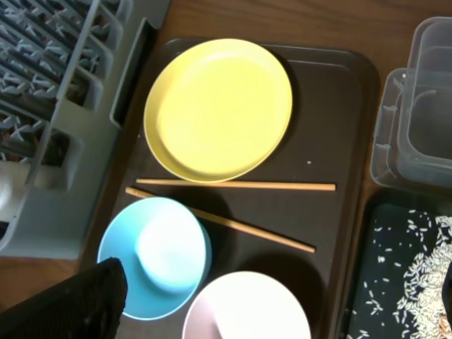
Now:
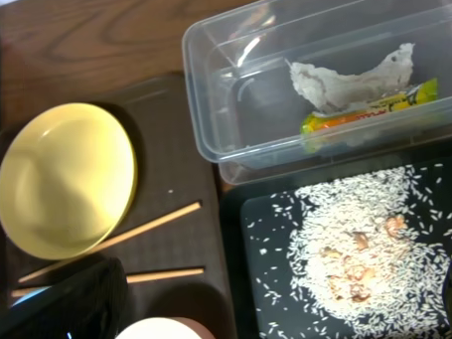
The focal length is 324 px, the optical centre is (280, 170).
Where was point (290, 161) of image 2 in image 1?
[445, 186]
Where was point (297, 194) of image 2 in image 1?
[438, 220]
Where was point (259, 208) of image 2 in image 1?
[394, 217]
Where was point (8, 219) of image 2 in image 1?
[150, 122]
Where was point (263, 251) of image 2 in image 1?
[381, 259]
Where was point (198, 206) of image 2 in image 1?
[333, 188]
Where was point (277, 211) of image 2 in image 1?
[410, 227]
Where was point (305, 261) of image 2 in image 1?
[421, 289]
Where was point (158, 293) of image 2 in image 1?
[261, 251]
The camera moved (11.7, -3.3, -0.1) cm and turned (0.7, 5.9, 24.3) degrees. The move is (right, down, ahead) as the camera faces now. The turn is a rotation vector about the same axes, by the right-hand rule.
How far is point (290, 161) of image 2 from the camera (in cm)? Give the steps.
Same point in image 1: (445, 186)
Lens distortion: small
With the camera's turn undone = (445, 186) rotated by (-0.7, -5.9, -24.3) degrees = (399, 130)
Shift in x = 399 - 290 = 109 px
Pixels from centre = 399 - 280 = 119 px
Depth = (focal length · move right - pixels from centre · move ahead) / shift = (324 · 11.7 - 119 · (-0.1)) / 109 = (3790.8 - (-11.9)) / 109 = 3802.7 / 109 = 34.9 cm
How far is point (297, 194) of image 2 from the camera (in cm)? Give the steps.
Same point in image 1: (438, 220)
Lens distortion: small
With the camera's turn undone = (438, 220) rotated by (-0.7, -5.9, -24.3) degrees = (406, 162)
Shift in x = 406 - 297 = 109 px
Pixels from centre = 406 - 280 = 126 px
Depth = (focal length · move right - pixels from centre · move ahead) / shift = (324 · 11.7 - 126 · (-0.1)) / 109 = (3790.8 - (-12.6)) / 109 = 3803.4 / 109 = 34.9 cm
